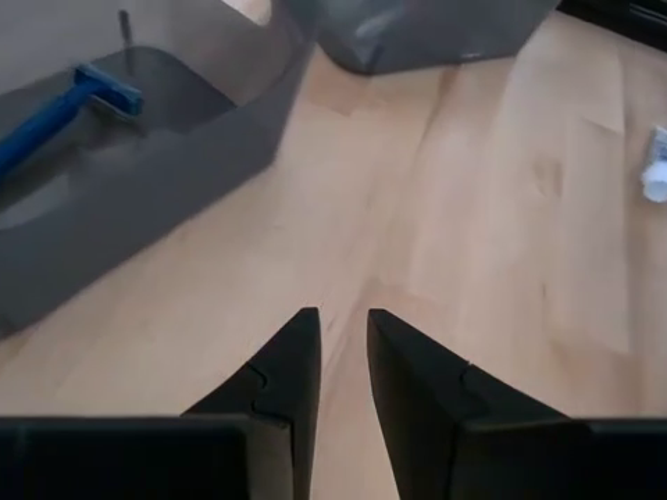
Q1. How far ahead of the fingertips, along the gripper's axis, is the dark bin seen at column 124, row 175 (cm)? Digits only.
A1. 5.4

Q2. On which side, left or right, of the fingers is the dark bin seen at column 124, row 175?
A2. left

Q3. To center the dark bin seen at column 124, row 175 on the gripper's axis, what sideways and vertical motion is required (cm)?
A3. left 7.1, up 2.9

